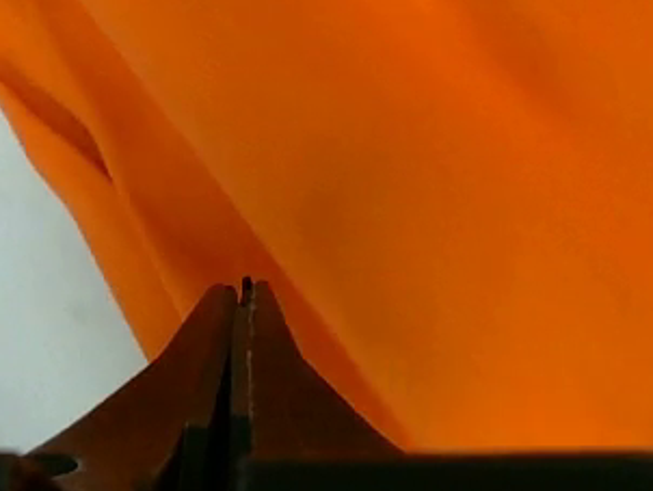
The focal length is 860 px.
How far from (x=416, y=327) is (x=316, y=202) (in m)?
0.041

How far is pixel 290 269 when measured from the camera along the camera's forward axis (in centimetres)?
22.5

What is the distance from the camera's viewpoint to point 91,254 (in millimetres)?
243

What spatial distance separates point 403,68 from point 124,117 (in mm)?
76

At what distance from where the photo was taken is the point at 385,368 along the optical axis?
0.226 m

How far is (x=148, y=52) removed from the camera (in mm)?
218

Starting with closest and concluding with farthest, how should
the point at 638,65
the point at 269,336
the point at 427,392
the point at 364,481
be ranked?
1. the point at 364,481
2. the point at 269,336
3. the point at 638,65
4. the point at 427,392

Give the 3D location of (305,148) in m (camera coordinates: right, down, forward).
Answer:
(-0.005, -0.025, 0.217)

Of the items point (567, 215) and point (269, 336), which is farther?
point (567, 215)

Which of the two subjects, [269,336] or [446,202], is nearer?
[269,336]

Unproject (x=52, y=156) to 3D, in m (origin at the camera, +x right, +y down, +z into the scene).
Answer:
(-0.077, -0.025, 0.234)

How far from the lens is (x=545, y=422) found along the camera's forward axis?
0.219 meters

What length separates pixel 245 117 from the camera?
21.7cm

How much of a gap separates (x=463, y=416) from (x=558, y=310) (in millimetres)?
37

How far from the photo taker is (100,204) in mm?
234

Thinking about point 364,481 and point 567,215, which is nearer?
point 364,481

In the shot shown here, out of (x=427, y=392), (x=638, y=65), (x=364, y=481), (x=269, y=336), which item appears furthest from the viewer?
(x=427, y=392)

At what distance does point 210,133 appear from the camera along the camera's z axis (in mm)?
219

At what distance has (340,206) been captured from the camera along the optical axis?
219 millimetres

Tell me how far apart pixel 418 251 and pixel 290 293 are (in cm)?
3.5

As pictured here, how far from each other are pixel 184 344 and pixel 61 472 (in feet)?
0.139

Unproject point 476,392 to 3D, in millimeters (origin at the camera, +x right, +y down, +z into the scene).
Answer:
(38, 37, 222)
